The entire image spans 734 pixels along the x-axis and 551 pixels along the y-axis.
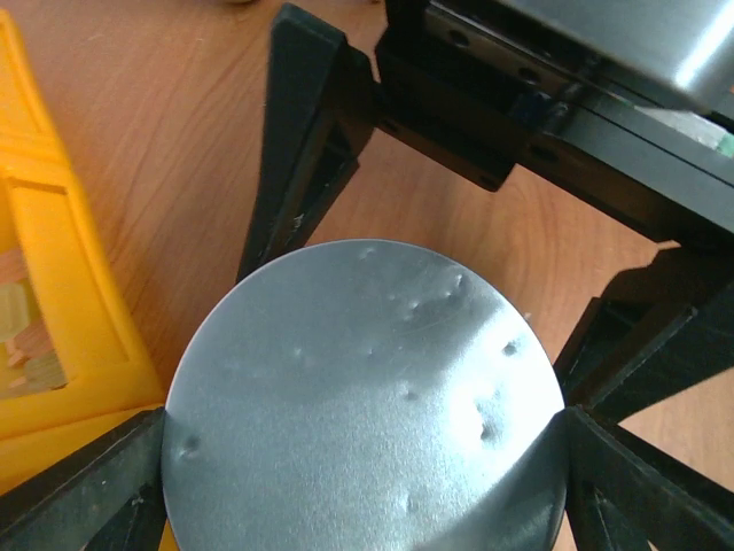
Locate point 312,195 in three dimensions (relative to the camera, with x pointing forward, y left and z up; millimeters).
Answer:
(144, 16, 26)

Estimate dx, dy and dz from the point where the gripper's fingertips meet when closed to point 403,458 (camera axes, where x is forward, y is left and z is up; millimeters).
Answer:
(-7, -7, -1)

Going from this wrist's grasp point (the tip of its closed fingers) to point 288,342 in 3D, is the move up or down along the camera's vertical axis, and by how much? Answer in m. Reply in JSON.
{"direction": "up", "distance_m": 0.020}

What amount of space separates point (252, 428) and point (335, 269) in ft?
0.129

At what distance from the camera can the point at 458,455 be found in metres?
0.088

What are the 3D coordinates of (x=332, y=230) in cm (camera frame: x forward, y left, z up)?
(22.3, 1.5, 2.4)

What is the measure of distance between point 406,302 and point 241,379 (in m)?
0.040

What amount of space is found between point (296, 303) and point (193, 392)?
2.9 centimetres

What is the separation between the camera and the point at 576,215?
0.226m

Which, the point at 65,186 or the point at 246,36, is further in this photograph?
the point at 246,36

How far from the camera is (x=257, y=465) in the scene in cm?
8.7

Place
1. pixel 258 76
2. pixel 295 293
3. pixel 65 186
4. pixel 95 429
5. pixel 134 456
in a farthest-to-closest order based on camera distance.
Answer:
1. pixel 258 76
2. pixel 65 186
3. pixel 95 429
4. pixel 295 293
5. pixel 134 456

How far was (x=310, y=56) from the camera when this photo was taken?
104mm

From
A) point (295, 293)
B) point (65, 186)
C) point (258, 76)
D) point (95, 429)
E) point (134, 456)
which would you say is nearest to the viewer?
point (134, 456)

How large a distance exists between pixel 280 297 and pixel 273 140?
4.1 centimetres

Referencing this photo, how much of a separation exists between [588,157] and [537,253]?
12.3 cm

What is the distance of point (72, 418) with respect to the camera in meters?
0.136

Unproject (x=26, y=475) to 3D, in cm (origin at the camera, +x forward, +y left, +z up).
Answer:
(12.2, 9.2, -5.4)

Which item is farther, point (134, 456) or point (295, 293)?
point (295, 293)

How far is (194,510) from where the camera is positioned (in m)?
0.084

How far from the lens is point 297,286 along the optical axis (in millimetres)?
104

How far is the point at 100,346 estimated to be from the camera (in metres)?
0.159

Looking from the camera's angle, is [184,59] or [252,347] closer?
[252,347]

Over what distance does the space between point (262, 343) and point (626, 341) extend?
0.293ft

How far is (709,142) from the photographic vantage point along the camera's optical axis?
9.6 centimetres

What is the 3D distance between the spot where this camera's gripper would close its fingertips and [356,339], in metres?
0.021

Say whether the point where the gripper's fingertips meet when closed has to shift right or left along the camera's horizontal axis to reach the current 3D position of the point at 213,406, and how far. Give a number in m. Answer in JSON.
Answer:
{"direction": "left", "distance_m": 0.031}
